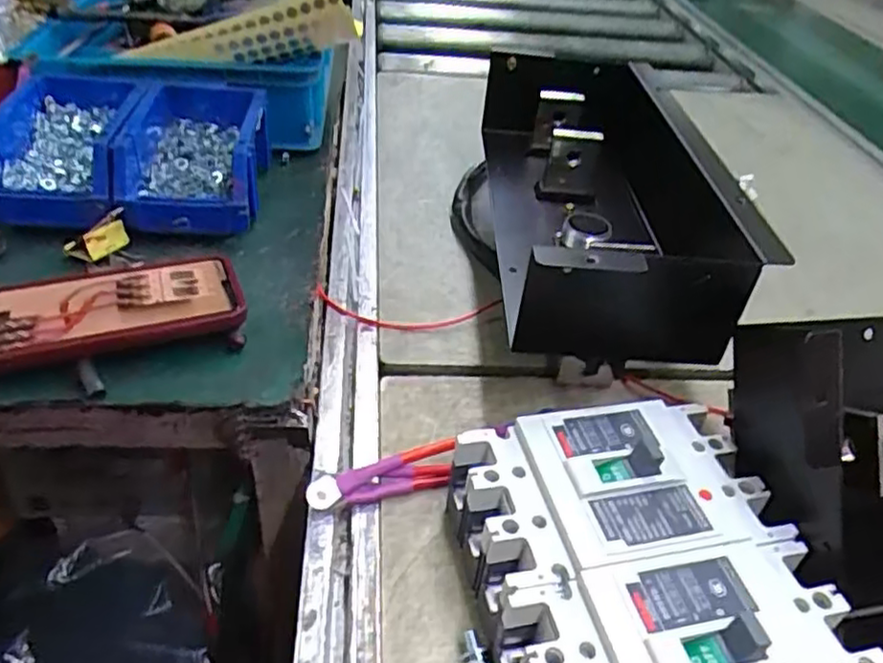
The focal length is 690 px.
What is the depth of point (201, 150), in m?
0.573
